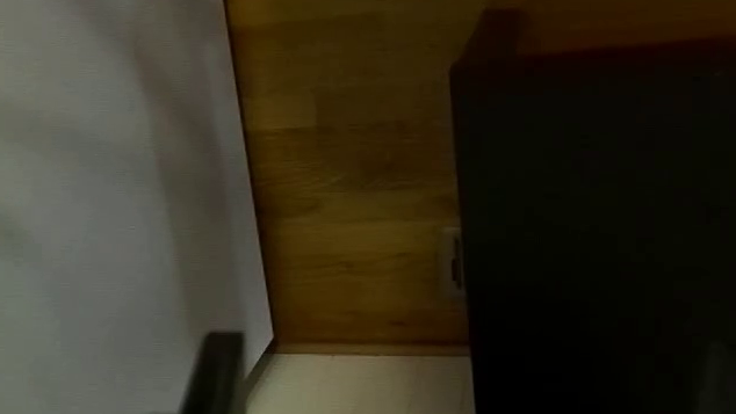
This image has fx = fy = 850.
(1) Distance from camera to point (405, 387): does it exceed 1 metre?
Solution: yes
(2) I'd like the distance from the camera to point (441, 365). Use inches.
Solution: 58.0
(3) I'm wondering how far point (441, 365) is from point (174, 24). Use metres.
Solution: 0.718
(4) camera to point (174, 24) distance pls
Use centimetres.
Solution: 120.0
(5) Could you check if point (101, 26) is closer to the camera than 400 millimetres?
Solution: no
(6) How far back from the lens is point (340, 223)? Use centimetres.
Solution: 148.5
